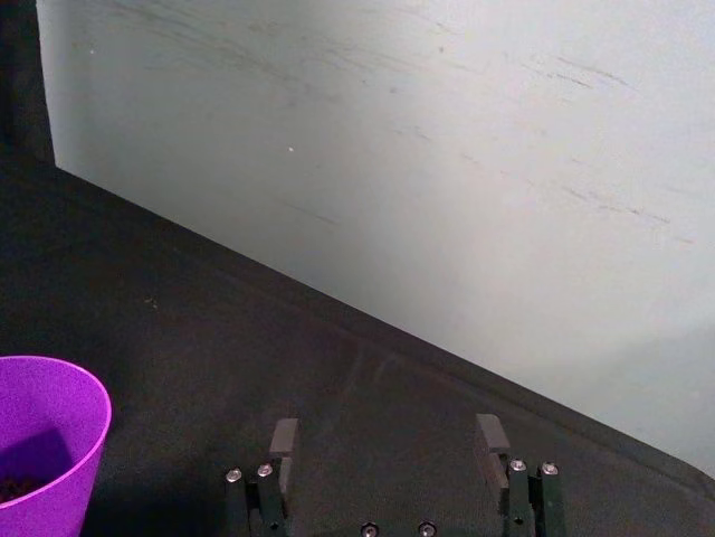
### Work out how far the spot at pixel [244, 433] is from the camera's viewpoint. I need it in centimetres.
27.3

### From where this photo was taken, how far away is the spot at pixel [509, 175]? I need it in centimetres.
61.1

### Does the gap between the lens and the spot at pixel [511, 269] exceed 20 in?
Yep

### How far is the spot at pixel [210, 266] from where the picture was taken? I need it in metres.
0.409

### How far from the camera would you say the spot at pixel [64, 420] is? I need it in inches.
7.3

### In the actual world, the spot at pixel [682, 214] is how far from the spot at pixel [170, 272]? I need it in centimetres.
61.5

